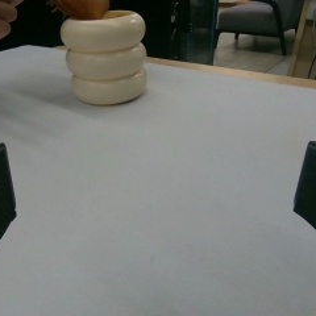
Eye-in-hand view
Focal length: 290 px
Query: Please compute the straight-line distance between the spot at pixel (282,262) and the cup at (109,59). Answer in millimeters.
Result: The distance is about 267 millimeters.
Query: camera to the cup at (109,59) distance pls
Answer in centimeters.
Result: 32.7 centimeters.
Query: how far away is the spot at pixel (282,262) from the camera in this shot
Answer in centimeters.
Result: Close to 16.6 centimeters.
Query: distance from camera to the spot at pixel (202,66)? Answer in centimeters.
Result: It's roughly 55.1 centimeters from the lens.
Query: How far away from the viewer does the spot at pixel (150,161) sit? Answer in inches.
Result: The spot at pixel (150,161) sits about 10.0 inches away.
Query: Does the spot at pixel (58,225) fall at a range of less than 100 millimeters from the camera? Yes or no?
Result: No.
